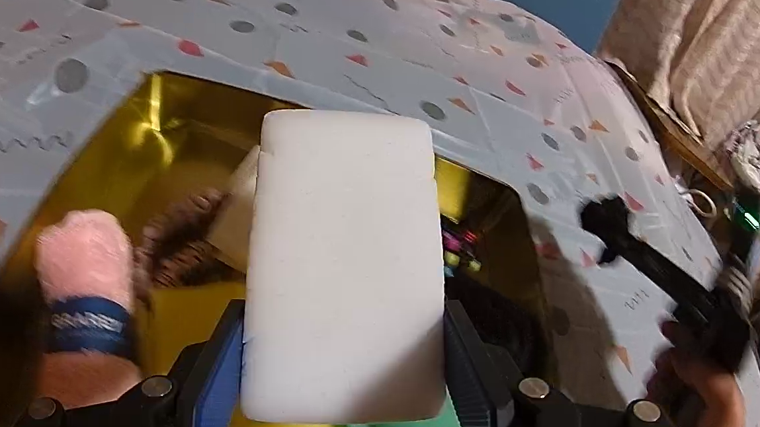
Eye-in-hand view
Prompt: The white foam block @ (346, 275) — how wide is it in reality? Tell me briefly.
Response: Approximately 2 inches.

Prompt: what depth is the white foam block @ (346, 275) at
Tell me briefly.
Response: Somewhere near 4 inches.

